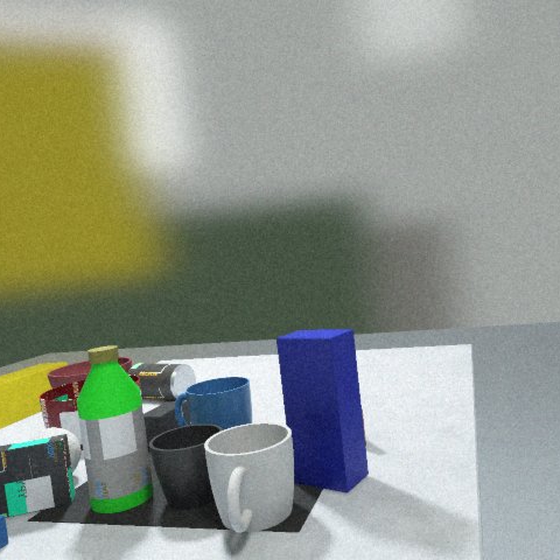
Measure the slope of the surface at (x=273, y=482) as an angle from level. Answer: 86 deg
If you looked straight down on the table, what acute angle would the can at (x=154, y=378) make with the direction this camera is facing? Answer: 57 deg
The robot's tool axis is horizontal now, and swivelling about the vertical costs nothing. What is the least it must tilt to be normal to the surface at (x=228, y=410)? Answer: 2 deg
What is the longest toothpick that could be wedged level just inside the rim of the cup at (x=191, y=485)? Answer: 7.0 centimeters
